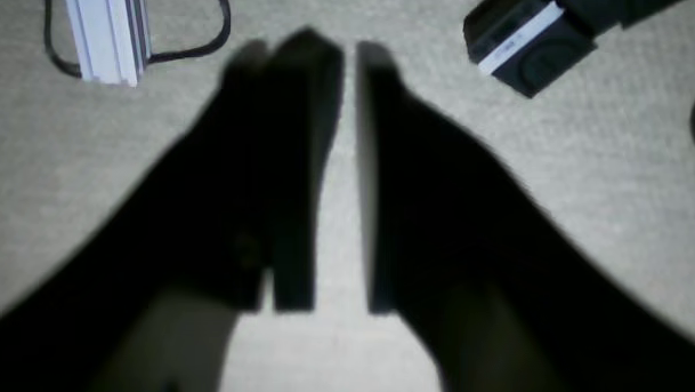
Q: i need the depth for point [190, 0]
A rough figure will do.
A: Roughly 636 millimetres
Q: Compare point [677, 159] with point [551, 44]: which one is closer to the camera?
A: Point [551, 44]
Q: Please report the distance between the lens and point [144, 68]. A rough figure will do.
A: Roughly 659 millimetres
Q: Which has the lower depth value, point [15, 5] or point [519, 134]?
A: Point [15, 5]
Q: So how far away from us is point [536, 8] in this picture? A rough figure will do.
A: Roughly 579 millimetres
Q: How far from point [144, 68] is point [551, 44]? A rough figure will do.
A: Roughly 421 millimetres
